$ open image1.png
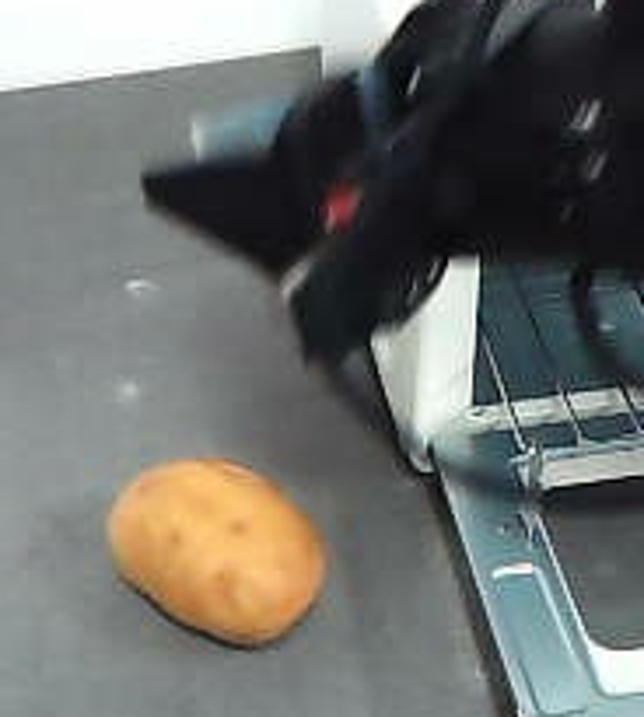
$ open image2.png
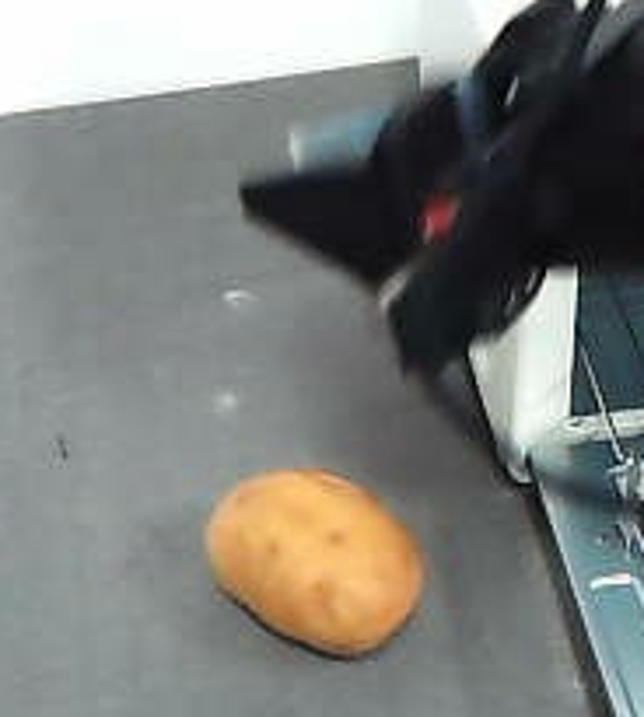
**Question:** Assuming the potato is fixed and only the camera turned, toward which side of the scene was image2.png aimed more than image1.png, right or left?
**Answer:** left

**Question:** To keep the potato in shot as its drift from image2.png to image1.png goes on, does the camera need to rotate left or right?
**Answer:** left

